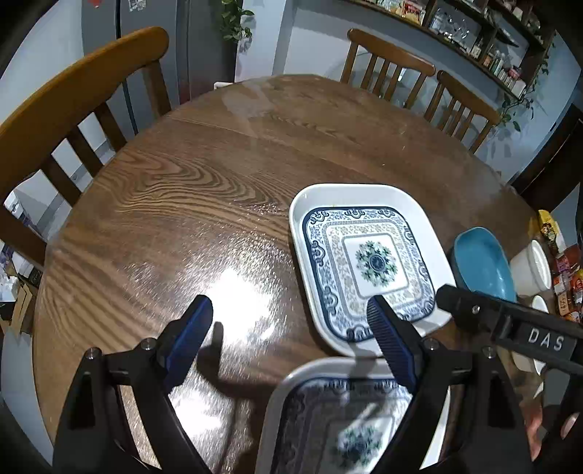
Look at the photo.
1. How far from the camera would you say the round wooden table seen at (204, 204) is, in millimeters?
~193 millimeters.
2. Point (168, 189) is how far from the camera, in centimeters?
~19.5 centimeters.
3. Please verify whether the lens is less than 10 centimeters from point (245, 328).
No.
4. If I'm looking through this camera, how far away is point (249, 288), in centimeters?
~16.3 centimeters.
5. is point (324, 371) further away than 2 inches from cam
Yes.
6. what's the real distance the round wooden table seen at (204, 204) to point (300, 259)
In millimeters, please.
~103 millimeters.
